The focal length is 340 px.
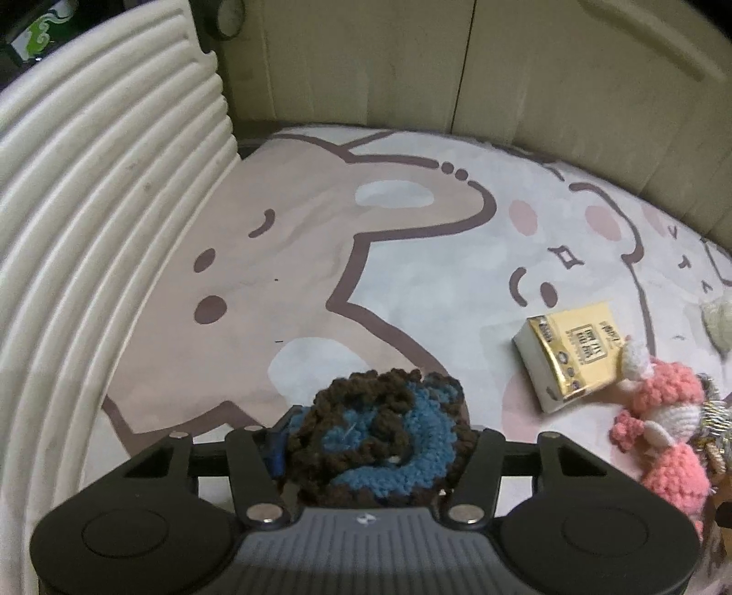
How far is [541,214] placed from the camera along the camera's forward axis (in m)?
0.258

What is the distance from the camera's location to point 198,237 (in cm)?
24.0

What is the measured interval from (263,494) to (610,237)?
1.124 ft

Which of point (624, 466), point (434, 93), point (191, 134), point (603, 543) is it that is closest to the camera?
point (603, 543)

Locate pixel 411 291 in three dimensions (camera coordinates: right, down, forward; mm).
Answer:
(28, -27, 213)

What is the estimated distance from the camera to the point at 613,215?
271 mm

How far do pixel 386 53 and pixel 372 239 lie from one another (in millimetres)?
197

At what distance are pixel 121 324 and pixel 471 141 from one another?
35.8 centimetres

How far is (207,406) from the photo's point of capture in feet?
0.571

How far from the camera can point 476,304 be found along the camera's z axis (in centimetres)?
21.0

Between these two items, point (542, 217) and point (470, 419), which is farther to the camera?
point (542, 217)

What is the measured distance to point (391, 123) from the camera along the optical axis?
12.28 inches

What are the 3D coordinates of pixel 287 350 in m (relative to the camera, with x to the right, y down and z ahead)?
(-0.046, 0.009, 0.191)

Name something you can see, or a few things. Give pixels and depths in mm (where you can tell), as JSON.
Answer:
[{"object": "beige padded headboard", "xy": [549, 69], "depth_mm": 210}, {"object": "gold-and-white tissue pack", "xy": [572, 357], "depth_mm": 165}, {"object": "white ribbed panel", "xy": [101, 192], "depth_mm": 147}, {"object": "pink crocheted doll", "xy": [664, 412]}]

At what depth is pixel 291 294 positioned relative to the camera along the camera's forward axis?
8.28 inches

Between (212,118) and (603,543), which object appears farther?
(212,118)

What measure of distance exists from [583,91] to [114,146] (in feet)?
1.297

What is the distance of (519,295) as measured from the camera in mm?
214
